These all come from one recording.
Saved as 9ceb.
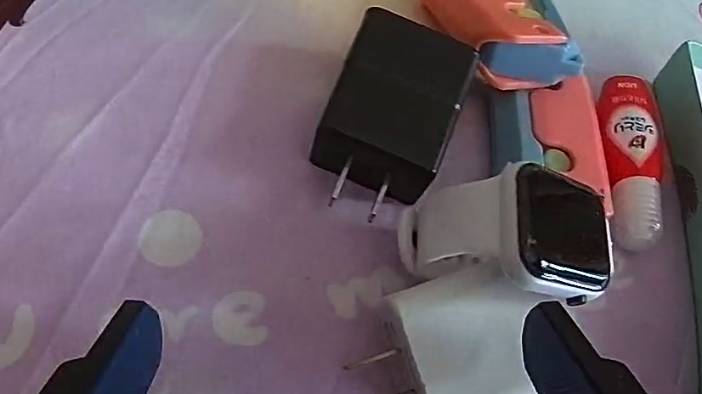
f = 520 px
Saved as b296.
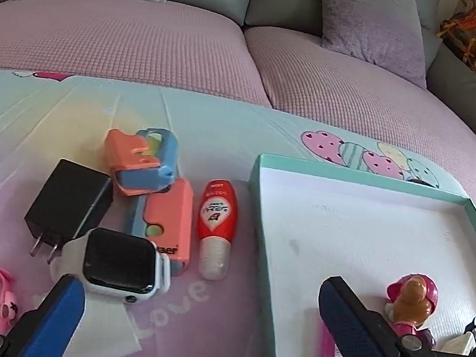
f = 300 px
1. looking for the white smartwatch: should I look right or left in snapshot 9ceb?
right
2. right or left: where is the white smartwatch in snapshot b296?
left
